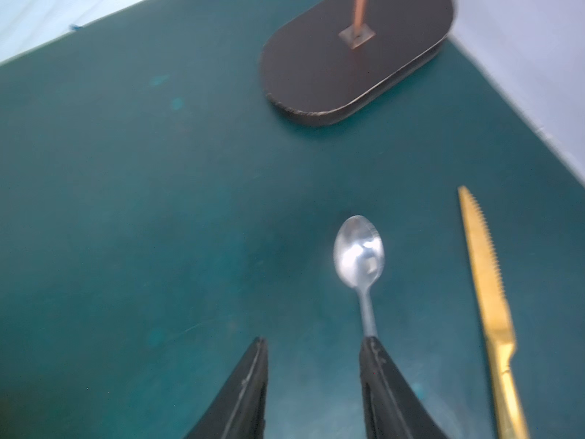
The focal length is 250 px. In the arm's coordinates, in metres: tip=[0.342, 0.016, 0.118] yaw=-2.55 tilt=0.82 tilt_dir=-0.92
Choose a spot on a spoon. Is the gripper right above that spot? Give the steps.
Spoon: at (358, 247)
Going straight down, the gripper lands at: (312, 335)
Offset right in the image: about 0.042 m
Offset up in the image: about 0.068 m
Image right, in the arm's axes = (cos(yaw), sin(yaw)) = (cos(-2.55), sin(-2.55)) = (-0.830, -0.558)
Image up, in the arm's axes = (-sin(yaw), cos(yaw)) = (0.558, -0.830)
Move = offset right * image right + offset up * image up = 0.042 * (-0.830, -0.558) + 0.068 * (0.558, -0.830) = (0.003, -0.080) m
New position = tip + move = (0.342, 0.016) + (0.003, -0.080) = (0.345, -0.064) m
Length of the move = sqrt(0.003^2 + (-0.080)^2) = 0.080 m
Lined up (within 0.02 m)? 0.080 >= 0.02, so no
